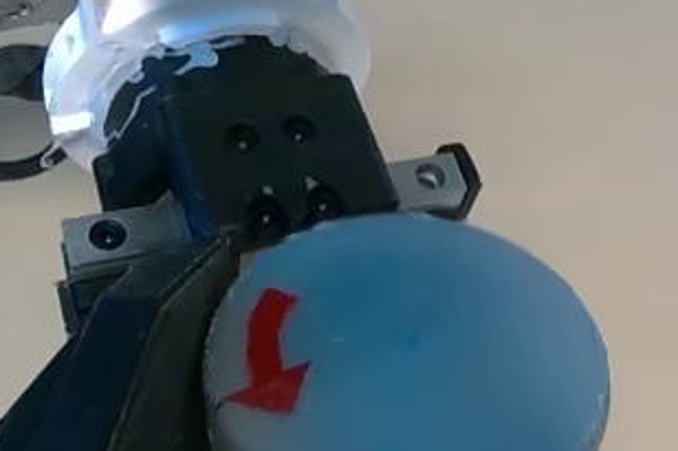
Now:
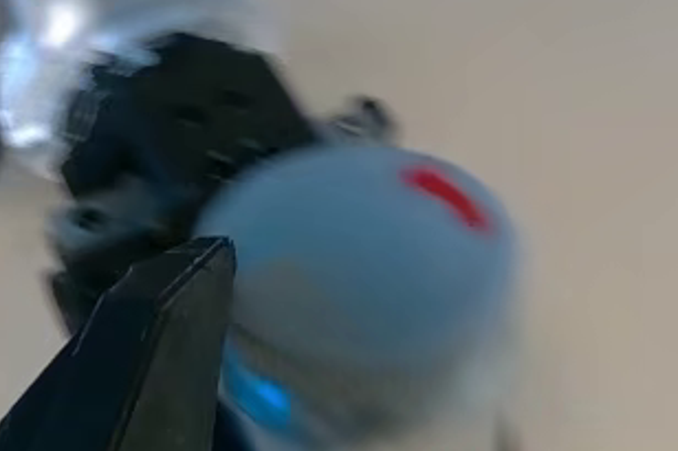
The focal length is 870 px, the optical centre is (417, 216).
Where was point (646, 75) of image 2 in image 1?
out of view
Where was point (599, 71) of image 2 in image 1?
out of view
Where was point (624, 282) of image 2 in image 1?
out of view
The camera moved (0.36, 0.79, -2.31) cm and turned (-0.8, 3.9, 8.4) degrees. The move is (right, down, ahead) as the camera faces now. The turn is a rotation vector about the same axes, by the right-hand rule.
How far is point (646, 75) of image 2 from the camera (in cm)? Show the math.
Same point in image 1: out of view, so can't triangulate
Depth ≈ 47.8 cm
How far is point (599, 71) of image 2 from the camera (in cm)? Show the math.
Same point in image 1: out of view, so can't triangulate
Depth ≈ 48.0 cm
